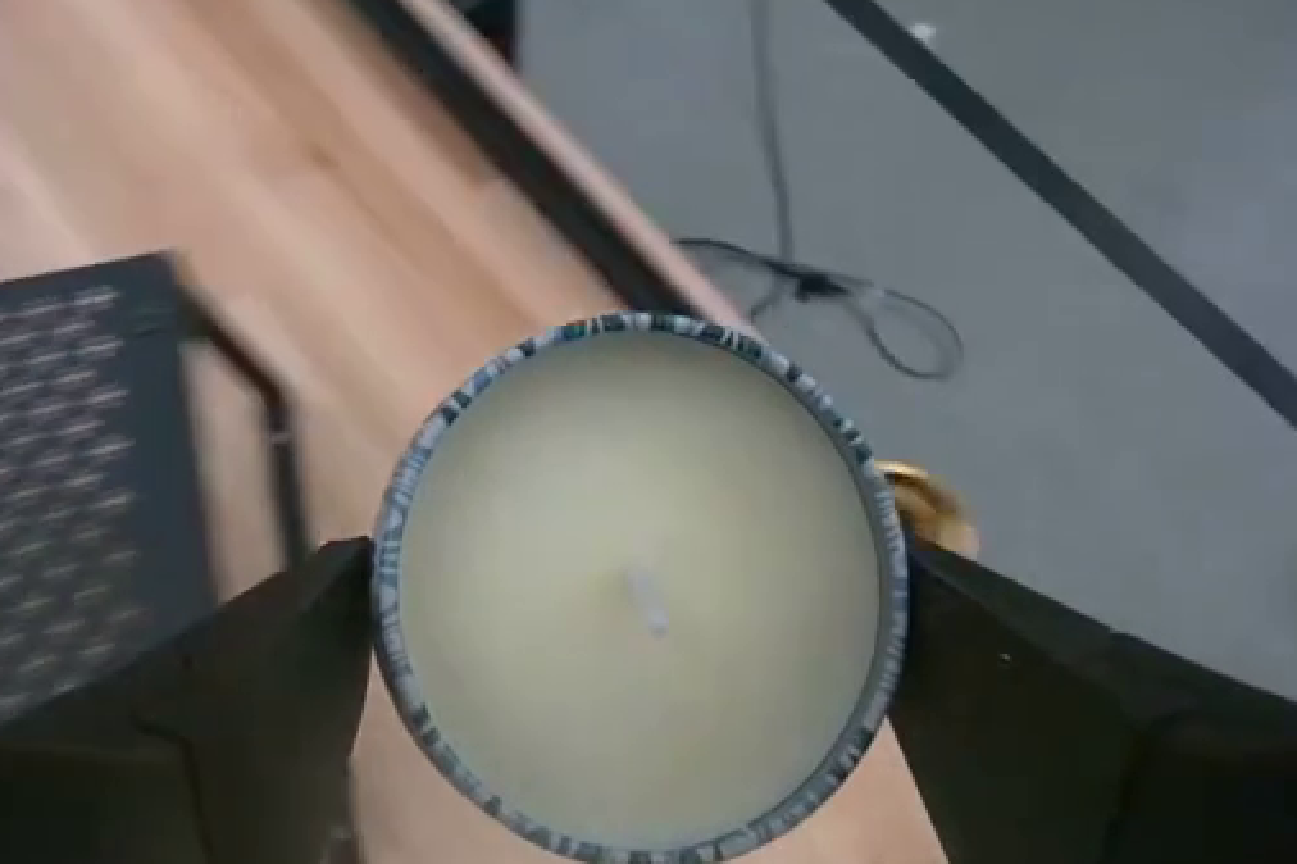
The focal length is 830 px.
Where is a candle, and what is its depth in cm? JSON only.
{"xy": [639, 555], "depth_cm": 10.1}
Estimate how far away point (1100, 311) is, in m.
1.327
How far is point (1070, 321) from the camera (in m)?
1.321
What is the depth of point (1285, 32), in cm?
149.1
